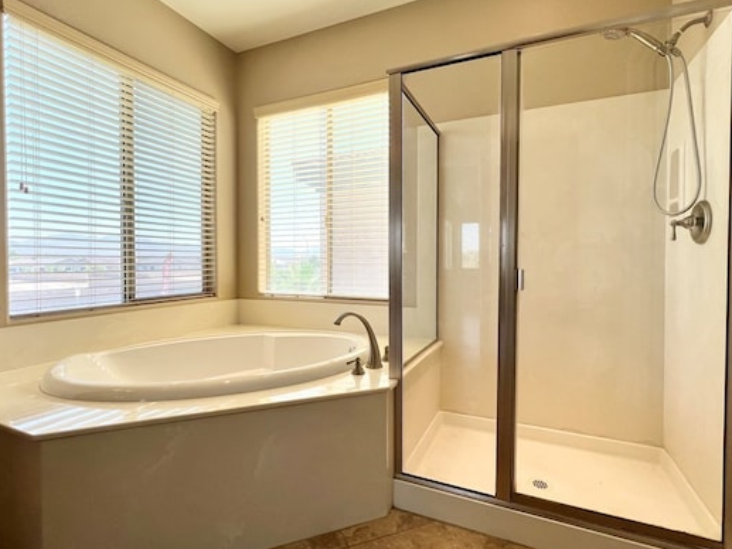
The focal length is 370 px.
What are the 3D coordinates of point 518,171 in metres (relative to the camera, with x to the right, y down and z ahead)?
(0.62, -0.42, 1.48)

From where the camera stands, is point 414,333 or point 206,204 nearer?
point 414,333

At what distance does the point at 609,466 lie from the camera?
6.04 ft

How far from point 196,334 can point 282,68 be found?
1.94 metres

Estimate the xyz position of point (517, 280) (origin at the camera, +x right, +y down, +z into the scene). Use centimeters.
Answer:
(61, 2, 148)

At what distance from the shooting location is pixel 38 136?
174cm

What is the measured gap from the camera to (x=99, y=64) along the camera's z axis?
1987 mm

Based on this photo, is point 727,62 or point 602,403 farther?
point 602,403

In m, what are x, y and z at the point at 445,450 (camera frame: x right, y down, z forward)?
(0.42, 0.91, 1.96)

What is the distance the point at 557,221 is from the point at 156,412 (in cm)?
204

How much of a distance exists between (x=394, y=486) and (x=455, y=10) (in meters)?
2.53

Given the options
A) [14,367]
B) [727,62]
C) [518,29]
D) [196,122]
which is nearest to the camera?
[727,62]

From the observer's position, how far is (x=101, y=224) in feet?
6.66

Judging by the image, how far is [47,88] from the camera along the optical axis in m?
1.77

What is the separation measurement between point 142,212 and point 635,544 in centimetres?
273

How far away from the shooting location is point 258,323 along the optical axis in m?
2.82

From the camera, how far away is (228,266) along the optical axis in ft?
9.26

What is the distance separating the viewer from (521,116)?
5.02 ft

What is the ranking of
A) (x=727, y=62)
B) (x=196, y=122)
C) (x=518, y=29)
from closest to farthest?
1. (x=727, y=62)
2. (x=518, y=29)
3. (x=196, y=122)

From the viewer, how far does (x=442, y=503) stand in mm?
1525

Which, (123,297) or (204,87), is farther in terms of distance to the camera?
(204,87)

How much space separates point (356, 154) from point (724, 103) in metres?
1.81

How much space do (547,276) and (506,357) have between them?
791mm
